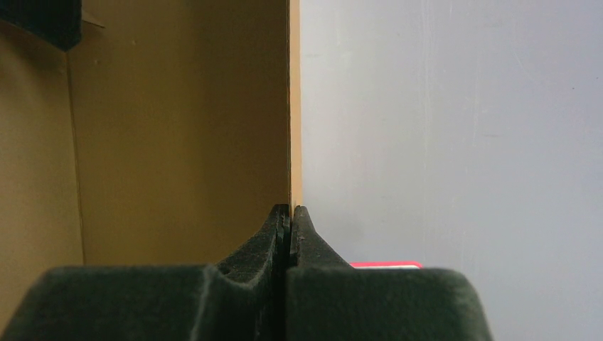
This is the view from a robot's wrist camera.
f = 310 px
(1) Pixel x=17, y=58 is how far from pixel x=557, y=104?
[a] 218.1 centimeters [b] 109.4 centimeters [c] 27.5 centimeters [d] 54.9 centimeters
Solution: d
(2) What's the distance to pixel x=116, y=177 from the camera position?
[a] 5.6 centimeters [b] 11.1 centimeters [c] 43.8 centimeters [d] 22.1 centimeters
Solution: d
(3) Estimate the distance that separates pixel x=253, y=327 and pixel x=118, y=108.
[a] 21.1 centimeters [b] 37.1 centimeters
Solution: a
(4) Please report the distance between the lens and pixel x=380, y=256.
[a] 173.6 centimeters [b] 58.6 centimeters [c] 100.9 centimeters
Solution: b
(5) Which object, pixel x=345, y=65 or pixel x=17, y=58, has more distance to the camera?
[a] pixel x=345, y=65 [b] pixel x=17, y=58
Solution: a
